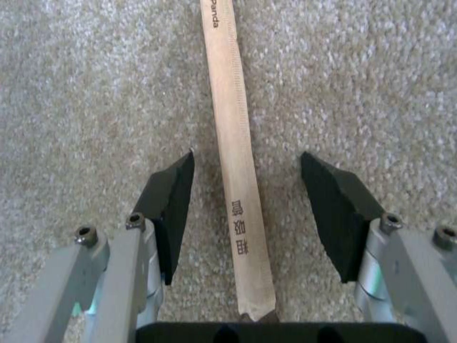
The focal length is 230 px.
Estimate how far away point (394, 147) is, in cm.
11.7
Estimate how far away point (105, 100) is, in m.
0.15
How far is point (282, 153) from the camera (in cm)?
13.1
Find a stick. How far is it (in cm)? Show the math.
Pixel: (236, 157)
Edge pixels: (220, 162), (253, 158)
Size in the image = √((253 - 220)² + (162 - 158)²) = 33 px
Physical size ≈ 1.8 cm
Distance = focal length × physical size / size in the image = 230 × 1.8 / 33 = 12.5 cm
